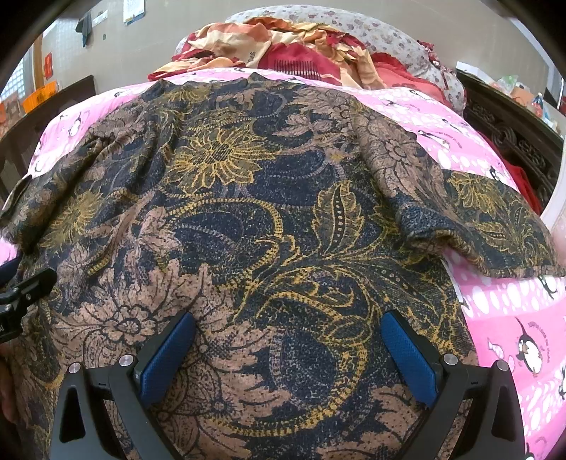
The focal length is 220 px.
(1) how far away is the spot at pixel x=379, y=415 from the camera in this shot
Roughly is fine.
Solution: 67 mm
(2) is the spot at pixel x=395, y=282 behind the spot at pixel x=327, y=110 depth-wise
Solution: no
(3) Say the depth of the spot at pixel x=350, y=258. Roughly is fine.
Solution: 115 mm
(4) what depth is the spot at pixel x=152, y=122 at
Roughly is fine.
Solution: 183 mm
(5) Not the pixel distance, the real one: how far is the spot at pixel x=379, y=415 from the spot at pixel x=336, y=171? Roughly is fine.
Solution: 147 mm
